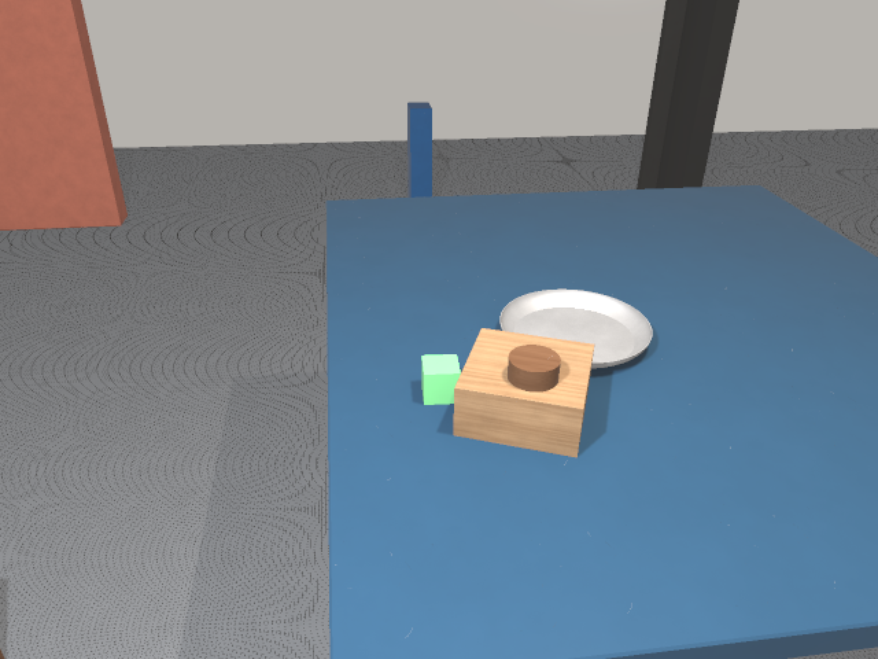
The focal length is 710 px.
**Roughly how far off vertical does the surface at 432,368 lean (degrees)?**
approx. 88 deg

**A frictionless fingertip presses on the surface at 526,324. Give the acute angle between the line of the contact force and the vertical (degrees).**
approx. 1 deg

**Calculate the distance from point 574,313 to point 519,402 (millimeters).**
approx. 283mm

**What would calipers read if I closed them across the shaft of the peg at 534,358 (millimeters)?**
approx. 49mm

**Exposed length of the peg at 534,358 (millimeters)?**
approx. 22mm

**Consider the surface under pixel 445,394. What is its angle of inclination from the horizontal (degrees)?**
approx. 90 deg

